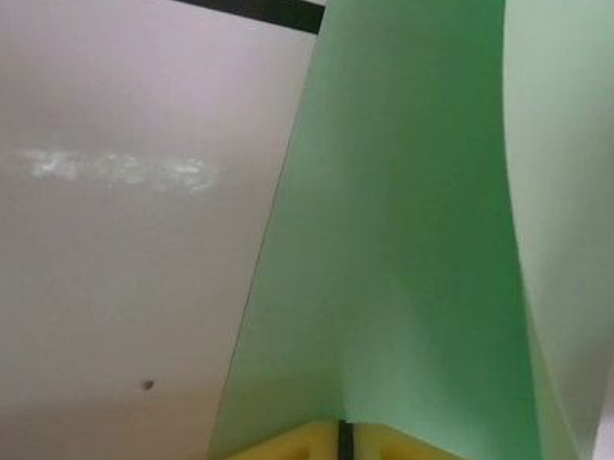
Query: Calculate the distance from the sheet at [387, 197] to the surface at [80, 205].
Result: 4.4cm
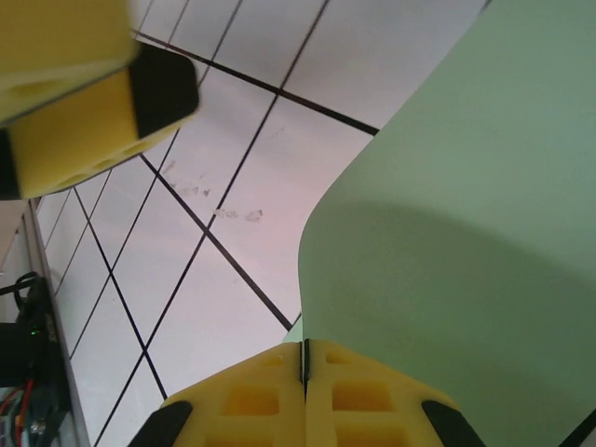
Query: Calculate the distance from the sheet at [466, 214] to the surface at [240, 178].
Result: 14.2cm
